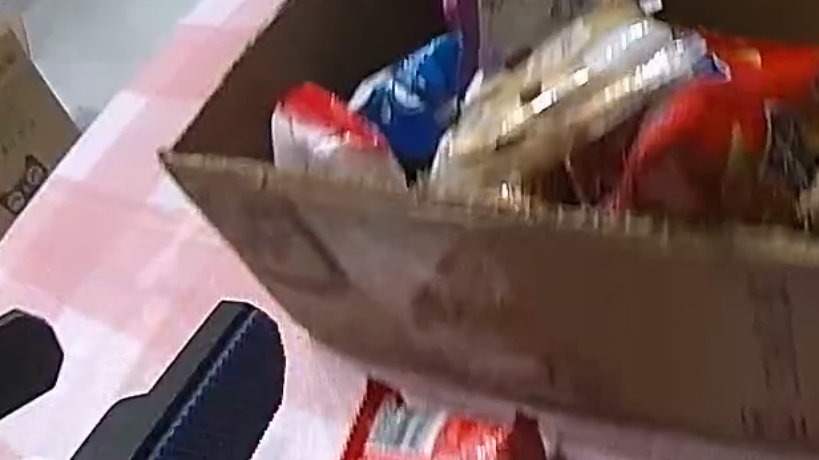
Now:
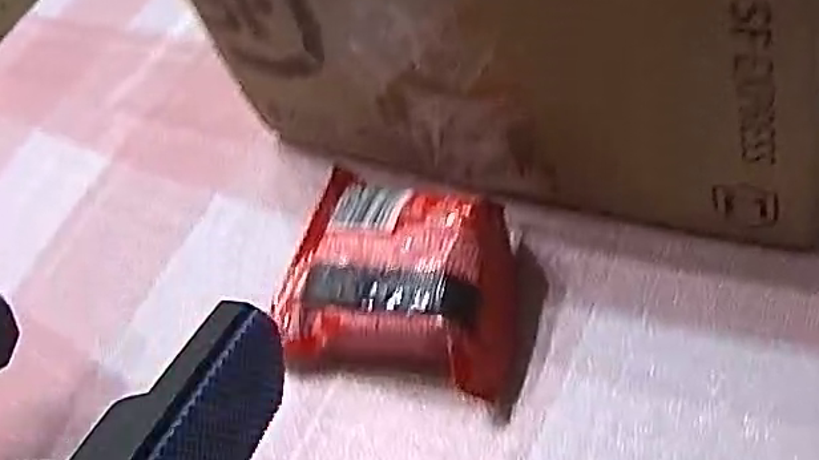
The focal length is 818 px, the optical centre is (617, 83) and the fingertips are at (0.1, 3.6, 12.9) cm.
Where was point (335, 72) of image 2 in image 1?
[362, 296]
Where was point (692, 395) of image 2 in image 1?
out of view
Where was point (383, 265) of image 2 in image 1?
out of view
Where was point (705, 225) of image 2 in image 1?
[735, 435]
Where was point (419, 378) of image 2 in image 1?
out of view
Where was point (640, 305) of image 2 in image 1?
out of view
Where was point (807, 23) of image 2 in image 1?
out of view
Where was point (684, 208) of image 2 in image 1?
[713, 421]
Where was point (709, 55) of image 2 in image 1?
[729, 313]
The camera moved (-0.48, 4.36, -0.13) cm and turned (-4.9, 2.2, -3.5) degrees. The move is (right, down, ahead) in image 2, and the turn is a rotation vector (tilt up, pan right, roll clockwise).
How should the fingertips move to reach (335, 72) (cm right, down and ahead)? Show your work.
Match in image 1: (362, 296)
Lens distortion: too large to triangulate
Depth by eye ~ 23.8 cm
Right of the camera ~ -8.6 cm
Down from the camera ~ -0.3 cm
From the fingertips = (right, down, depth) - fingertips = (-8.6, -0.3, 23.8) - (0.1, 3.6, 12.9) = (-8.7, -3.9, 10.9) cm
Would the fingertips close on that exact spot? no
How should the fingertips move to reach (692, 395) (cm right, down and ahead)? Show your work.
Match in image 1: out of view, so can't triangulate
Depth by eye ~ 20.0 cm
Right of the camera ~ 1.9 cm
Down from the camera ~ 8.1 cm
From the fingertips = (right, down, depth) - fingertips = (1.9, 8.1, 20.0) - (0.1, 3.6, 12.9) = (1.8, 4.5, 7.1) cm
Would the fingertips close on that exact spot? no
